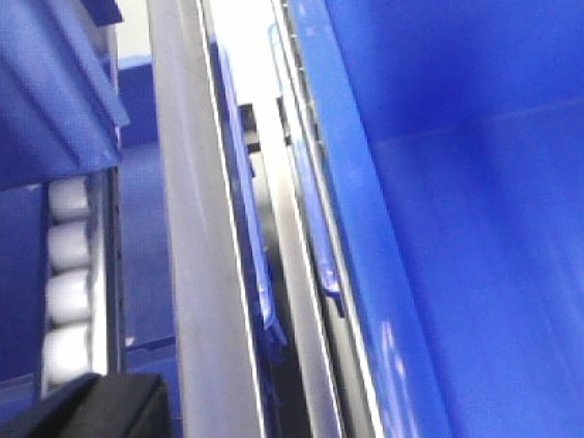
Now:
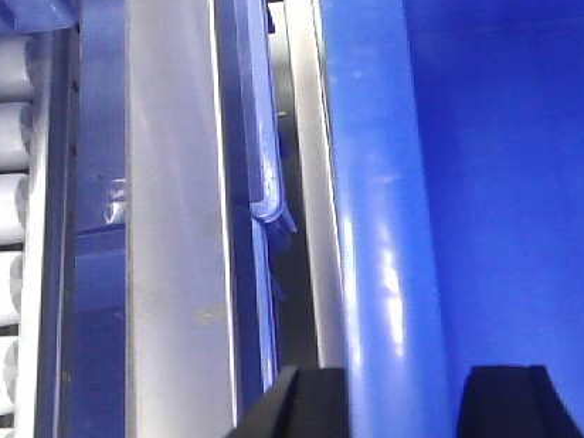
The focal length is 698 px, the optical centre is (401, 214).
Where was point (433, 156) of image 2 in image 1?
[385, 225]
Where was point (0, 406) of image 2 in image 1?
hidden
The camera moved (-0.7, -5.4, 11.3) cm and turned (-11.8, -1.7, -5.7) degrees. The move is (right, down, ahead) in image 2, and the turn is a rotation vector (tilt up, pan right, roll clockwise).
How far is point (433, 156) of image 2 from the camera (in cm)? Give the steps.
Match in image 1: (385, 225)
Lens distortion: small
Without the rotation = (385, 225) rotated by (11.8, 1.7, 5.7) degrees = (412, 79)
Parallax in y = 79 - 156 = -77 px
Pixels from centre = 79 - 214 = -135 px
Depth = (focal length * move down - pixels from centre * move ahead) / parallax = (698 * (-5.4) - (-135) * 11.3) / (-77) = (-3769.2 - (-1525.5)) / (-77) = -2243.7 / (-77) = 29.1 cm
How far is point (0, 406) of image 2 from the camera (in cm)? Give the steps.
Match in image 1: hidden, so can't triangulate
Depth by eye: about 27.5 cm
